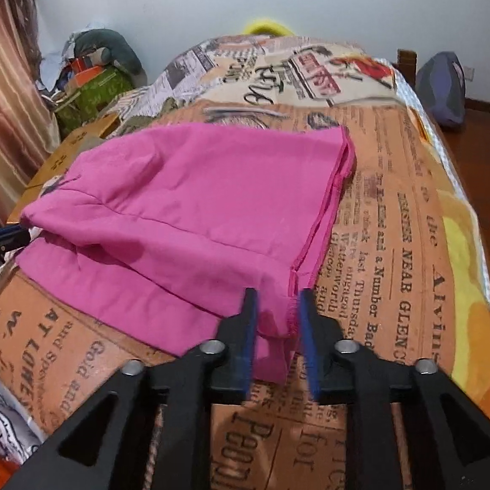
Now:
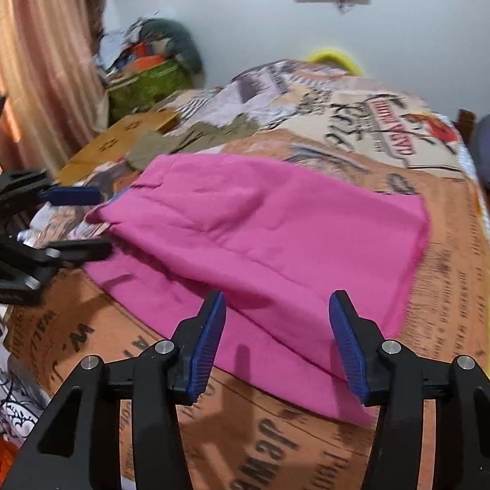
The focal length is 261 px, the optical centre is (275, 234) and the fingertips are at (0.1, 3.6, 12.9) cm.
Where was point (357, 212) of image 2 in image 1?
[267, 154]
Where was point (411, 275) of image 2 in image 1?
[335, 205]
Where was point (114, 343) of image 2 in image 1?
[33, 319]
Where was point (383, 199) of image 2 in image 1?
[294, 135]
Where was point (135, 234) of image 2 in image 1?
[42, 219]
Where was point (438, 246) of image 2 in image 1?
[367, 171]
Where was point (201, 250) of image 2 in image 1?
[98, 219]
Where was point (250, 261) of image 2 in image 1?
[144, 220]
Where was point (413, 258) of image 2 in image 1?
[335, 186]
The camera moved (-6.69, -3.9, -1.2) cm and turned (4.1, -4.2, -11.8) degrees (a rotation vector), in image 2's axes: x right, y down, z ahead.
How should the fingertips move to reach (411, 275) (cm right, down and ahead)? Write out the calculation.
Match in image 1: (335, 205)
Lens distortion: too large to triangulate
Depth by eye ≈ 23.3 cm
Right of the camera ≈ 13.7 cm
Down from the camera ≈ 4.1 cm
From the fingertips = (right, down, depth) − fingertips = (13.7, 4.1, 23.3) − (0.1, 3.6, 12.9) = (13.6, 0.5, 10.4) cm
Between the fingers? no
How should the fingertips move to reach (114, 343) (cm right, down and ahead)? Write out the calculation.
Match in image 1: (33, 319)
Lens distortion: too large to triangulate
Depth by eye ≈ 14.1 cm
Right of the camera ≈ -10.9 cm
Down from the camera ≈ 7.4 cm
From the fingertips = (right, down, depth) − fingertips = (-10.9, 7.4, 14.1) − (0.1, 3.6, 12.9) = (-11.0, 3.8, 1.2) cm
Between the fingers? no
